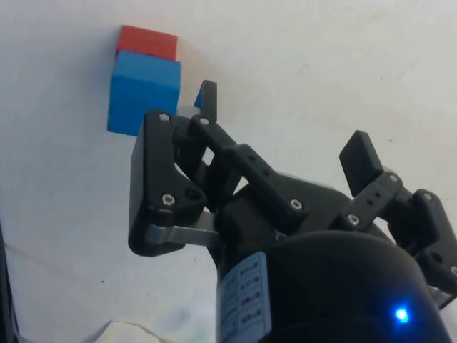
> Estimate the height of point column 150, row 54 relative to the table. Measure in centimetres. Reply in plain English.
Its height is 5.0 centimeters.
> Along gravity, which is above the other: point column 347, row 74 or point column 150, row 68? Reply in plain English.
Point column 150, row 68 is higher.
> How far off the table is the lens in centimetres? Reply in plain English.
It's 39.5 centimeters up.
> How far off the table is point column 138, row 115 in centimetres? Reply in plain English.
Its height is 9.9 centimeters.
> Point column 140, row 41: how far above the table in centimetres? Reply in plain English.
It's 3.1 centimeters up.
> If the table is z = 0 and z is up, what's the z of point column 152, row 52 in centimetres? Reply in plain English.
Its height is 4.8 centimeters.
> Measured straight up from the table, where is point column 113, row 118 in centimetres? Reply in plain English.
Its height is 9.9 centimeters.
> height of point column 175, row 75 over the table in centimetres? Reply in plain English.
It's 7.8 centimeters up.
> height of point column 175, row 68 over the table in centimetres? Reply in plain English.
Its height is 6.5 centimeters.
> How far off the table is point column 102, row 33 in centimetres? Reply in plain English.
It's 0.0 centimeters up.
